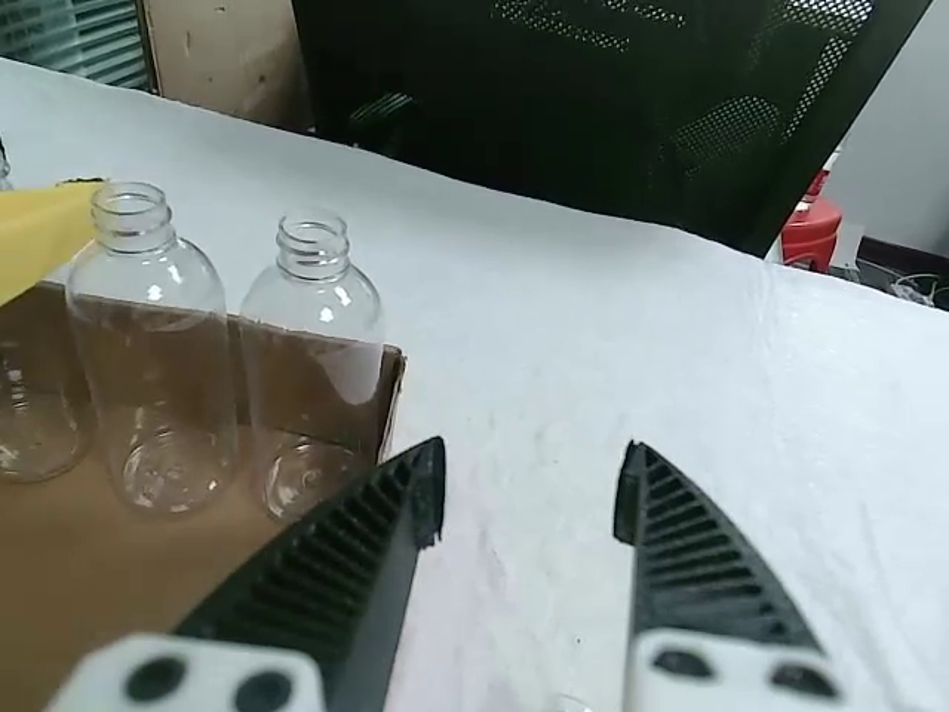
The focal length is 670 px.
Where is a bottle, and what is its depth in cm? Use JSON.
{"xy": [143, 289], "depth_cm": 18.2}
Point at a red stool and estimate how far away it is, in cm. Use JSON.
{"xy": [808, 236], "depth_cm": 125.6}
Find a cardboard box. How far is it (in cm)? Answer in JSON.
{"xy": [97, 571], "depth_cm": 21.2}
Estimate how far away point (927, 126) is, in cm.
169.5
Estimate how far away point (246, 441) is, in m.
0.244
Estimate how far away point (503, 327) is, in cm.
34.1
